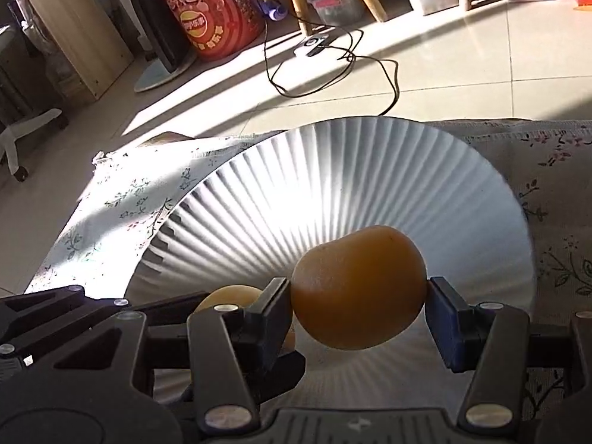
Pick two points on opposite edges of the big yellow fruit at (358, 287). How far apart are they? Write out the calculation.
Real span ≈ 3.6 cm
Opposite edges: (340, 237), (379, 343)
Apparent span = √((379 - 340)² + (343 - 237)²) = 113 px
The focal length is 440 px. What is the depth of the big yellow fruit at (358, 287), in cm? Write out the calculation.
Distance from the camera = focal length × real span / apparent span = 440 × 3.6 / 113 = 14.0 cm
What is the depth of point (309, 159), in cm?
25.7
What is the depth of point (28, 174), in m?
1.357
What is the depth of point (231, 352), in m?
0.079
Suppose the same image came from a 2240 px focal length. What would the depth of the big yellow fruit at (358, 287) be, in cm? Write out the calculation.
Distance from the camera = focal length × real span / apparent span = 2240 × 3.6 / 113 = 71.4 cm
